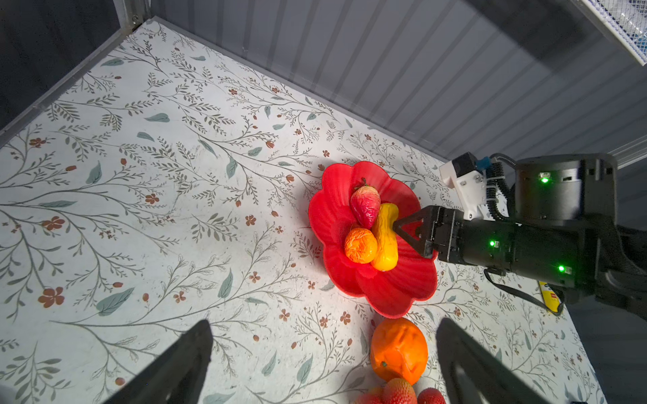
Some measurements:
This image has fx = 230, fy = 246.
After rotating the image 180 degrees, would the red-yellow pointed fruit at <365, 199> be shown lower than the yellow oblong fruit at <385, 261>? -> yes
If the yellow oblong fruit at <385, 261> is the target, is a rightward correction in the camera view the wrong move? -> no
